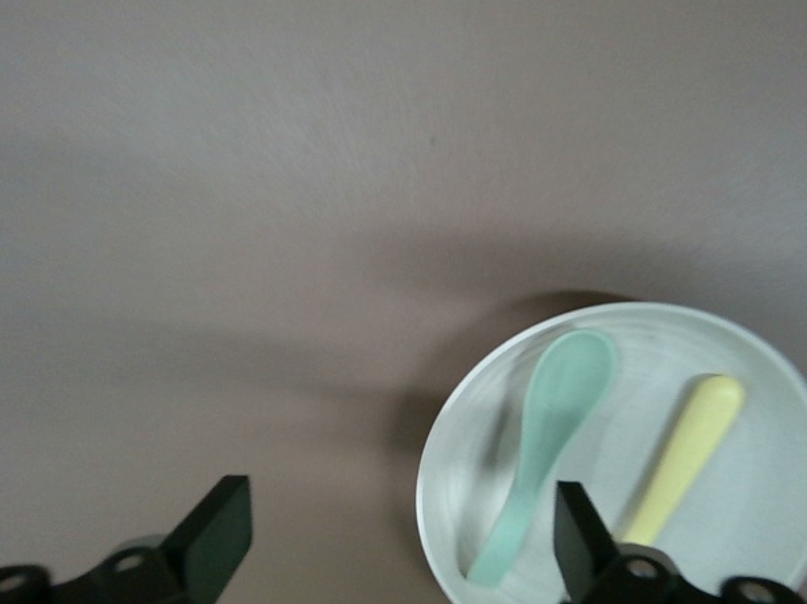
A person stands in front of the camera, facing it. Which of their hands, right or left, is nearer to the plate at <753, 517>?

left

Where, right or left, would the plate at <753, 517> be in a top-bottom flipped copy of the picture?

right

